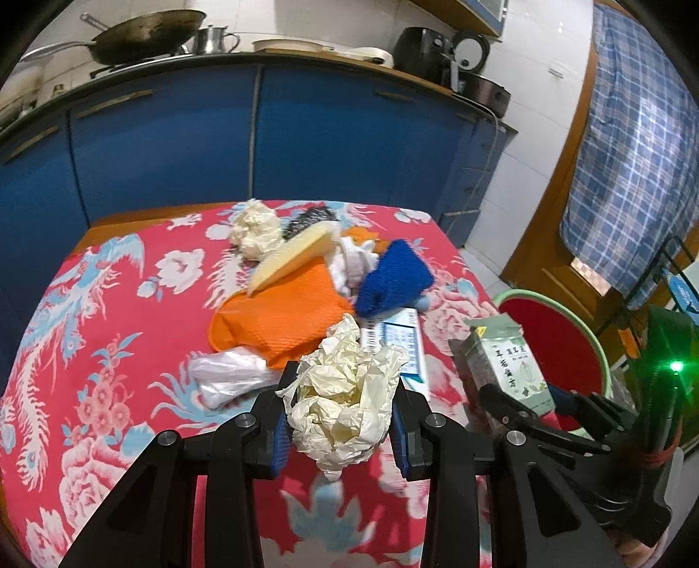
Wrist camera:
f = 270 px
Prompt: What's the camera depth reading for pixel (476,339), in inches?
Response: 7.5 in

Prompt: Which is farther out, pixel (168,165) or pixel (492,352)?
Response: pixel (168,165)

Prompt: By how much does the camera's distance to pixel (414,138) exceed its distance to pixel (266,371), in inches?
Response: 21.7 in

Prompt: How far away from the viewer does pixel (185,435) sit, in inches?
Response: 5.5 in

